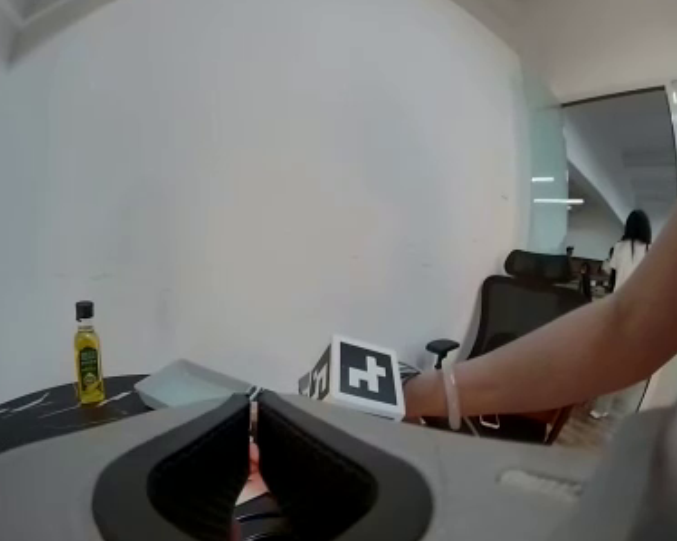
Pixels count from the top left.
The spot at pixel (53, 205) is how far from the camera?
51.4 cm
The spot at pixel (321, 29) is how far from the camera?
87.3 cm
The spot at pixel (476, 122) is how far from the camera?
140.0 cm
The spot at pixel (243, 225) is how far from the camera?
83.8 cm
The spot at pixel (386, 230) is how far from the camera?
113.9 cm
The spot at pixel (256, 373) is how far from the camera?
93.9 cm
